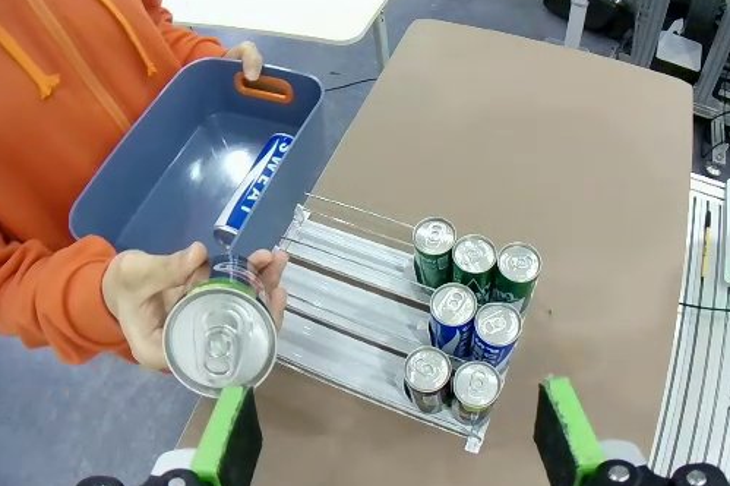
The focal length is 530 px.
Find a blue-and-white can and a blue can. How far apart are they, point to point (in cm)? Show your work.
Blue-and-white can: at (499, 322), depth ≈ 55.6 cm
Blue can: at (452, 303), depth ≈ 57.1 cm
Gap in the image plane ≈ 5.3 cm
Depth gap = 57.1 - 55.6 = 1.5 cm
Straight-line distance = √(gap in the image plane² + depth gap²) = √(5.3² + 1.5²) = 5.5 cm
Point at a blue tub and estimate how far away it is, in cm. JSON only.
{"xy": [157, 195], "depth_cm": 61.1}
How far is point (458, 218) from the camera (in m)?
0.796
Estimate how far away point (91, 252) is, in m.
0.447
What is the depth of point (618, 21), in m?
2.383
